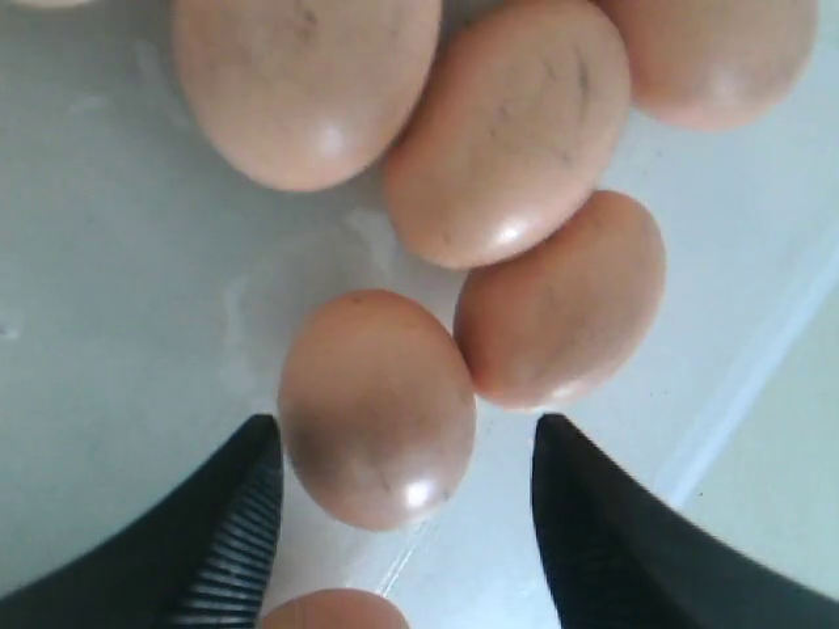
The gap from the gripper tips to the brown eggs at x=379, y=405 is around 12 mm.
